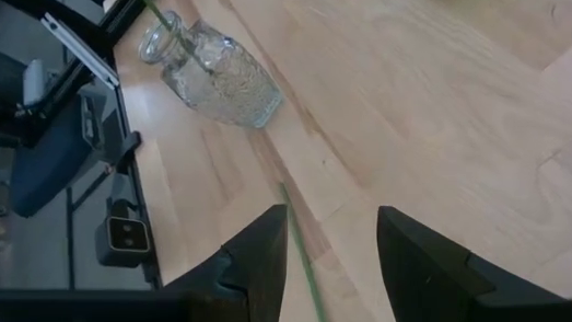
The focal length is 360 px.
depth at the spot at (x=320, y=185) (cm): 29.7
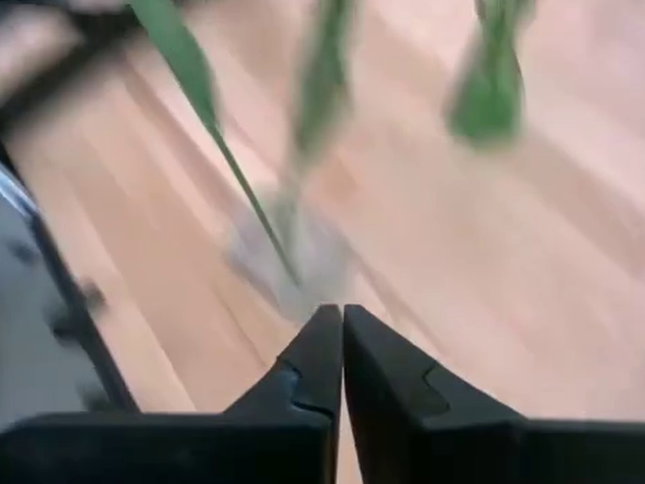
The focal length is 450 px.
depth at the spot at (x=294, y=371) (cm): 6.9
